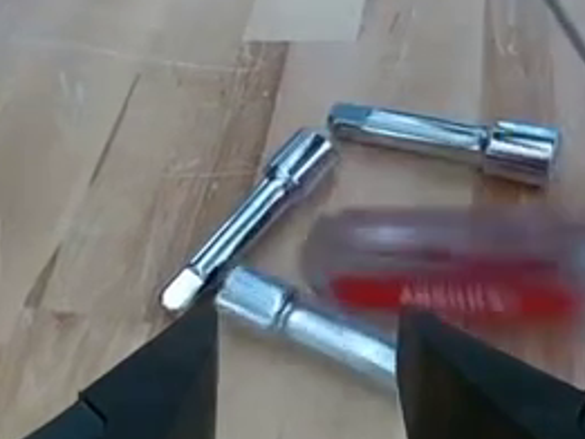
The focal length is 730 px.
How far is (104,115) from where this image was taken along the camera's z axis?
266mm

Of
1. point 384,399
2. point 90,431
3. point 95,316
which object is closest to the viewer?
point 90,431

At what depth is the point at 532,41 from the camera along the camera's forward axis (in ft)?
0.843

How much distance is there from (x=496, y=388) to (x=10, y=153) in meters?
0.226

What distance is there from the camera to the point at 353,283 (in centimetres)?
21.1

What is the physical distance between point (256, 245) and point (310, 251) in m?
0.017

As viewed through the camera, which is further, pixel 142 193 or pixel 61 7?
pixel 61 7

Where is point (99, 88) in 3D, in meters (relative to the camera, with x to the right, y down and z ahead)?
(-0.074, -0.050, 0.274)

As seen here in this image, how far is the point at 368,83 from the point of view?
257mm

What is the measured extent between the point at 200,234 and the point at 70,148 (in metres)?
0.066

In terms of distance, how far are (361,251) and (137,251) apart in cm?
7.0

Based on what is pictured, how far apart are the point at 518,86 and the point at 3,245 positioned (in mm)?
180

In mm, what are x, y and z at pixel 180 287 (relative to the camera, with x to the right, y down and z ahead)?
(-33, 20, 208)

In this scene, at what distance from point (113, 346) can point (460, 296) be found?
100 millimetres

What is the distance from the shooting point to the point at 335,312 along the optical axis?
0.202m

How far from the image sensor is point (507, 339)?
7.74 inches

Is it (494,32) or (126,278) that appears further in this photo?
(494,32)

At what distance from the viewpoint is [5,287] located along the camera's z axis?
227 mm

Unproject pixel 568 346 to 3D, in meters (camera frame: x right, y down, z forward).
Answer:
(0.071, 0.033, 0.194)

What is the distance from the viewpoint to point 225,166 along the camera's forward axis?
0.244 m

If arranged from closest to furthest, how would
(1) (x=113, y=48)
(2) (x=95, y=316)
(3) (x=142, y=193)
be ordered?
(2) (x=95, y=316) < (3) (x=142, y=193) < (1) (x=113, y=48)

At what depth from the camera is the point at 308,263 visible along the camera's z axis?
0.218 m
